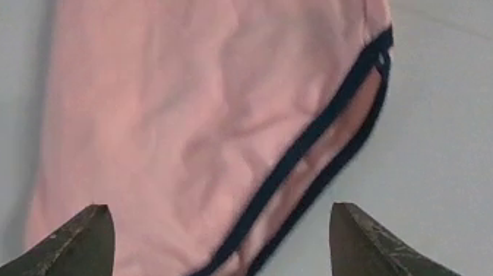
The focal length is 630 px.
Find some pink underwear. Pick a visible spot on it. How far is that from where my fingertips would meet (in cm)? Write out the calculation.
Where the fingertips would meet: pixel (218, 221), depth ≈ 14.9 cm
Pink underwear: pixel (223, 34), depth ≈ 28.6 cm
Forward = object depth - fingertip depth = 28.6 - 14.9 = 13.7 cm
Right of the fingertips ≈ 0.1 cm
Down from the fingertips ≈ -6.8 cm
Straight-line distance = √(forward² + right² + down²) = √(13.7² + 0.1² + (-6.8)²) = 15.3 cm
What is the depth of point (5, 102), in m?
0.293
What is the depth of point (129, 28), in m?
0.291
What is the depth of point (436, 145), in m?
0.272
